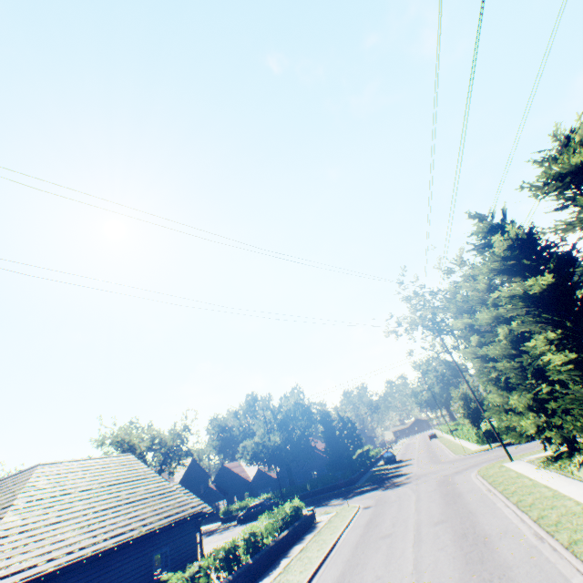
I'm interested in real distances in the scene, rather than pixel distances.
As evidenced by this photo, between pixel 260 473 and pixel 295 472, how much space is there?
5.90m

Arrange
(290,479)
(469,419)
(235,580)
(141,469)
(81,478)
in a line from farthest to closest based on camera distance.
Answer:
(290,479)
(469,419)
(141,469)
(81,478)
(235,580)

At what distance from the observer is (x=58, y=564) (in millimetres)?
10062

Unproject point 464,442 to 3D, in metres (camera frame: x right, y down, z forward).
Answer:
(25.00, 21.84, 42.22)

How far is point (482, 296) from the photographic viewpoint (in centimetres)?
1819

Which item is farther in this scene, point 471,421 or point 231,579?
point 471,421

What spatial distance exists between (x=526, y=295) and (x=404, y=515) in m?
14.0

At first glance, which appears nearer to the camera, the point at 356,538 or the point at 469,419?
the point at 356,538

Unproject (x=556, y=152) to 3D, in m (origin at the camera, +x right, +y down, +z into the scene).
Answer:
(7.52, -3.95, 8.28)

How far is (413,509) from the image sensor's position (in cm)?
1739

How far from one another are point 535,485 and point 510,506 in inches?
105

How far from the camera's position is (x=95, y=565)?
11141 mm

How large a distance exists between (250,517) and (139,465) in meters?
22.8

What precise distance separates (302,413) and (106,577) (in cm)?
3150

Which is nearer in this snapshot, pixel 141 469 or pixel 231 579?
pixel 231 579

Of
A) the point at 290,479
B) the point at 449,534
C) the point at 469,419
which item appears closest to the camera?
the point at 449,534

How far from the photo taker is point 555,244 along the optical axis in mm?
12141

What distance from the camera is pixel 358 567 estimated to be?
1180cm

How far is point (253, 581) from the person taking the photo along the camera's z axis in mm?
13828

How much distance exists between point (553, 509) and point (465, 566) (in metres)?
4.66

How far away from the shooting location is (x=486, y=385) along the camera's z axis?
20875mm

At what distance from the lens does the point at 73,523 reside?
1207 centimetres

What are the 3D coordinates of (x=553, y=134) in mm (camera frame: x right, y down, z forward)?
(7524, -4515, 8375)
